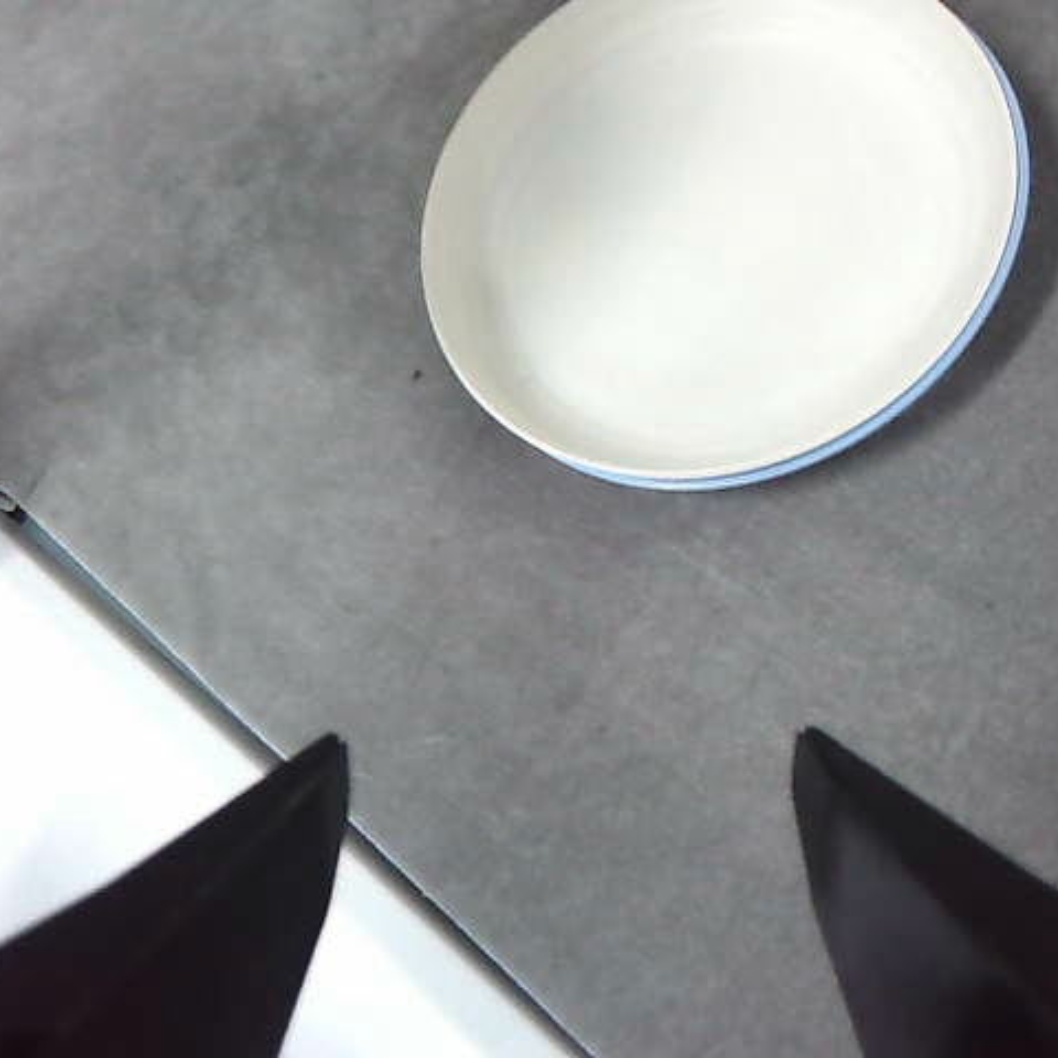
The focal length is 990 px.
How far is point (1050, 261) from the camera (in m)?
0.319
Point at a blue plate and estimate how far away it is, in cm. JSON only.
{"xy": [770, 243], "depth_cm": 35.5}
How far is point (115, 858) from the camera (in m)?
0.391
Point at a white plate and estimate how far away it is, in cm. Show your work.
Pixel: (724, 221)
Opposite edges: (422, 245), (1019, 245)
Apparent size = 1019 − 422 = 597 px
True size ≈ 20.7 cm
Distance = focal length × true size / apparent size = 990 × 20.7 / 597 = 34.3 cm
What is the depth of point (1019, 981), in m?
0.072
